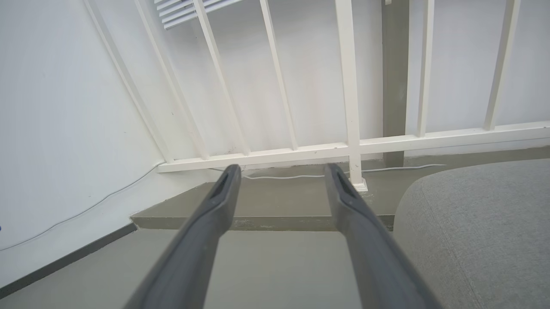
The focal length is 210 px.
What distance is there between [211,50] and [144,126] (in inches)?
18.16

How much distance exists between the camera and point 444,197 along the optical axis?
332 mm

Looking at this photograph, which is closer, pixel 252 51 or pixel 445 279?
pixel 445 279

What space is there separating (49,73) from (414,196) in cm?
112.0

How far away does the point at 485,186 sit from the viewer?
311mm

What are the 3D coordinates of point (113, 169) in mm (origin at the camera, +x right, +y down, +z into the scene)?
(-670, 62, 860)

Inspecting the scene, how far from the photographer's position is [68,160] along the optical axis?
0.772 meters

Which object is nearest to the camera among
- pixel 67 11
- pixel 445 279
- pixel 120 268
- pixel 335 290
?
pixel 445 279

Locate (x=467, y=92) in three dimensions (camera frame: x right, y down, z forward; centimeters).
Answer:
(66.8, -21.8, 70.8)

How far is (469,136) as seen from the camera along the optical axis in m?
0.584

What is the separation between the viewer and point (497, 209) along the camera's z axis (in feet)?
0.894

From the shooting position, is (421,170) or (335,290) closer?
(335,290)

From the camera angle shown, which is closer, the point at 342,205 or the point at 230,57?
the point at 342,205

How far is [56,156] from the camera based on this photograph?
750 millimetres

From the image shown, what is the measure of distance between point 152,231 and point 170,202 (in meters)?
0.146

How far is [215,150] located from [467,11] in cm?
109.5

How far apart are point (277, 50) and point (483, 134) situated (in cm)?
63.2

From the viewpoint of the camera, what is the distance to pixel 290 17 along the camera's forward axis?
0.771 metres

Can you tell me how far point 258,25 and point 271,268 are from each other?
0.867 m

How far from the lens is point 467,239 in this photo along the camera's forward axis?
26.4cm

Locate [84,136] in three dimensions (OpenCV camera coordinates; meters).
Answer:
(-0.724, -0.071, 0.775)

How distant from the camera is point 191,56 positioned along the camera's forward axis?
90.0cm

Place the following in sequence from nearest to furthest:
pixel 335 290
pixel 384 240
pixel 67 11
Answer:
1. pixel 384 240
2. pixel 335 290
3. pixel 67 11
